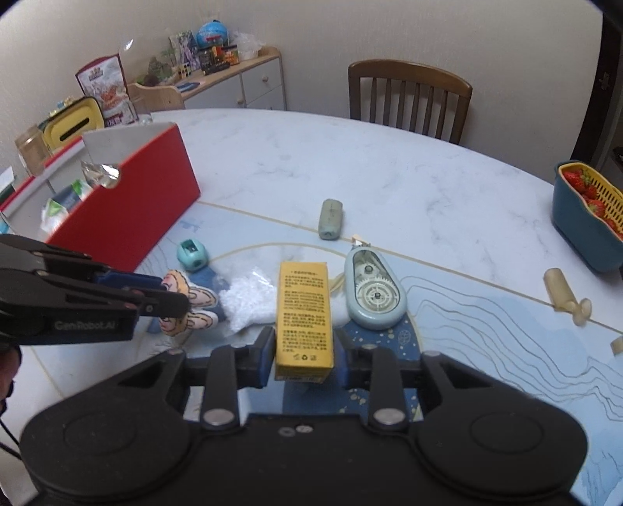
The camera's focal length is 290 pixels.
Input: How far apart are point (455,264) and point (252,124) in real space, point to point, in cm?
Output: 44.6
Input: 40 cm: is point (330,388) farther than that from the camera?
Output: nope
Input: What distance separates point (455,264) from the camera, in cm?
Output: 27.0
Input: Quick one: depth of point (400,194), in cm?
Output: 34.4
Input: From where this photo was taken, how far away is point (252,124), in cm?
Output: 51.2
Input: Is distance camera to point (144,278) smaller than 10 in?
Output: yep
